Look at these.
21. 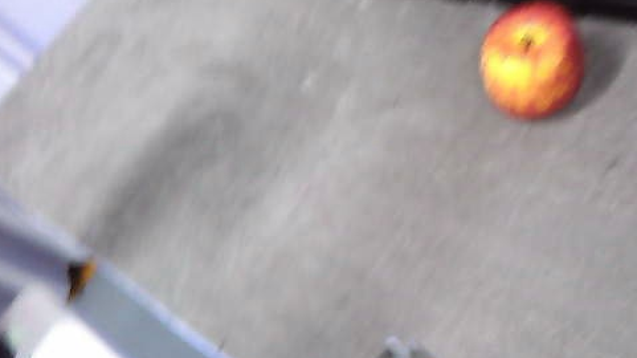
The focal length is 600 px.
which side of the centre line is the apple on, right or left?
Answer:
right
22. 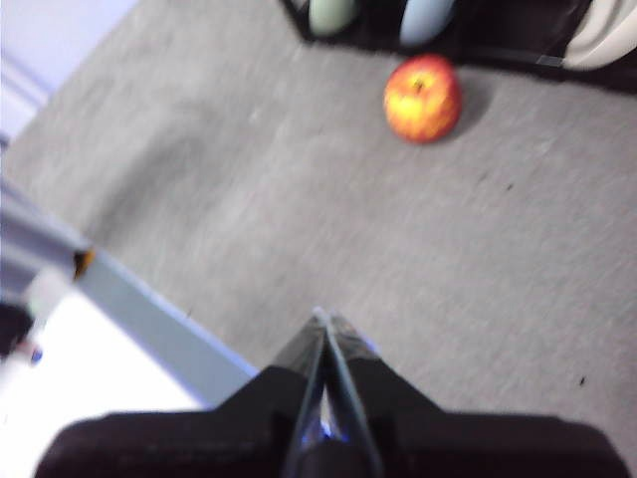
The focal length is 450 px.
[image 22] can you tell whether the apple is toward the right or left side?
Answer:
right
